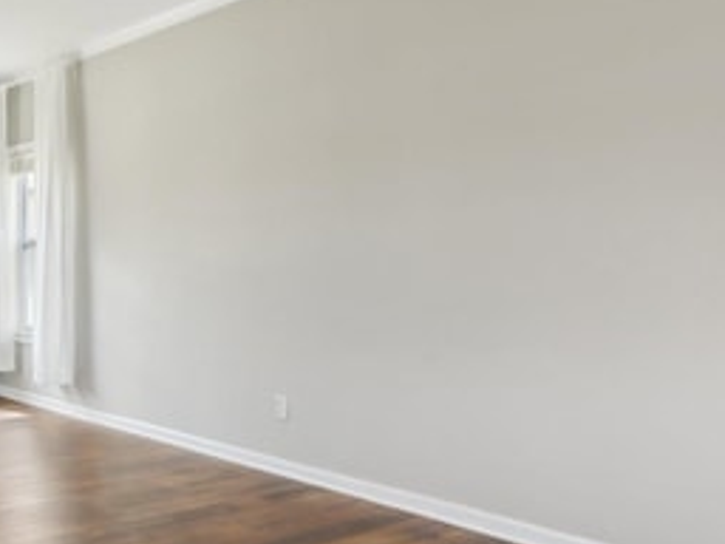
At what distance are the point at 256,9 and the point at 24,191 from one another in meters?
3.06

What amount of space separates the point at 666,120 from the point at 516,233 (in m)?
0.71

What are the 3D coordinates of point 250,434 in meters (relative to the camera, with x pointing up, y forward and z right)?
(-0.97, 4.85, -0.69)

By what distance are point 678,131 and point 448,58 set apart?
3.45 feet

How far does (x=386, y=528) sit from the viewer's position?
3874 millimetres

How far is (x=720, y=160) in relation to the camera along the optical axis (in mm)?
3338

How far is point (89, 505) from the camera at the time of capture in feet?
12.7

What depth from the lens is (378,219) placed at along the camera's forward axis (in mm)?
4241

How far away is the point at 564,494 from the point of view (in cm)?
370

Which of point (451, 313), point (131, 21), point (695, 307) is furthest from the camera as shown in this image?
point (131, 21)

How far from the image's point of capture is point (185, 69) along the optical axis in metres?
5.16

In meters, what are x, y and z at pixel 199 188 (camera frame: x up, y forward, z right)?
(0.53, 5.09, -1.05)

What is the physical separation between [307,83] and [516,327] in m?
1.72

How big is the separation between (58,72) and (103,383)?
2388 mm

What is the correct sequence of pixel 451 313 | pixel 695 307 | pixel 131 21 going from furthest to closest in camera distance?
pixel 131 21 → pixel 451 313 → pixel 695 307

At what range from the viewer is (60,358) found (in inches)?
230

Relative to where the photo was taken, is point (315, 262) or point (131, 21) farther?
point (131, 21)

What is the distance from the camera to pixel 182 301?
17.1 feet

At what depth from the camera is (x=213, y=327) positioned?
16.5 ft

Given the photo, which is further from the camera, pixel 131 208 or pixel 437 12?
pixel 131 208

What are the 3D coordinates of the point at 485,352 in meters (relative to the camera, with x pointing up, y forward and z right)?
(-0.36, 3.90, 0.50)

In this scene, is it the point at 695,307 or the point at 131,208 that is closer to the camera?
the point at 695,307

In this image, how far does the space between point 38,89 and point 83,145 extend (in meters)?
0.64
